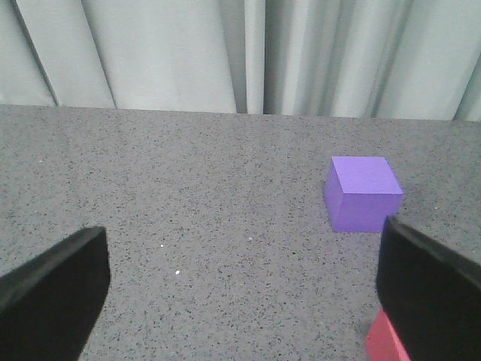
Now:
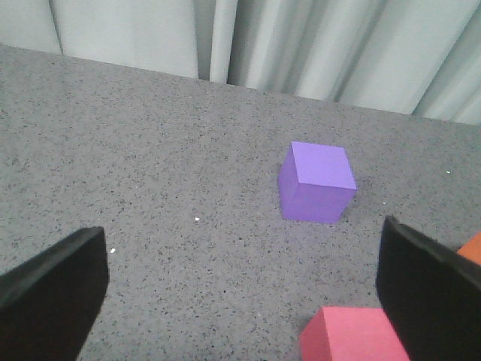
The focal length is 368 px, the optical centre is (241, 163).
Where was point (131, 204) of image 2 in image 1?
[189, 230]
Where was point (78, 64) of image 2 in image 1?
[131, 114]
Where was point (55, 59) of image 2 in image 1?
[110, 113]
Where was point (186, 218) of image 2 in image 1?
[240, 238]
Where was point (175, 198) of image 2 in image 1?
[228, 222]
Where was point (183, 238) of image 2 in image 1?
[239, 257]
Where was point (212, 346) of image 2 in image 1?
[279, 354]
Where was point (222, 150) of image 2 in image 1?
[267, 174]
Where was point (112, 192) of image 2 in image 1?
[171, 221]
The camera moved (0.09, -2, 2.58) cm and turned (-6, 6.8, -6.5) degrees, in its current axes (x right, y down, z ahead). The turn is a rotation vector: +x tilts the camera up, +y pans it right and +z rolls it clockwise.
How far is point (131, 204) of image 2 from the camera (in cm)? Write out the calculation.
Match in image 1: (189, 230)
Lens distortion: small
Corrected for the turn = (189, 230) rotated by (6, -6.8, 6.5) degrees = (139, 183)
Parallax in y = 183 - 204 = -21 px
Pixels from centre = 183 - 163 = 20 px
Depth = (focal length * move down - pixels from centre * move ahead) / parallax = (368 * (-2) - 20 * 2.58) / (-21) = (-736 - 51.6) / (-21) = -787.6 / (-21) = 37.5 cm
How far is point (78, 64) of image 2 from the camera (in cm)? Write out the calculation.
Match in image 1: (131, 114)
Lens distortion: small
Corrected for the turn = (131, 114) rotated by (6, -6.8, 6.5) degrees = (87, 55)
Parallax in x = 87 - 78 = 9 px, too small to triangulate
Depth by eye: about 52.6 cm
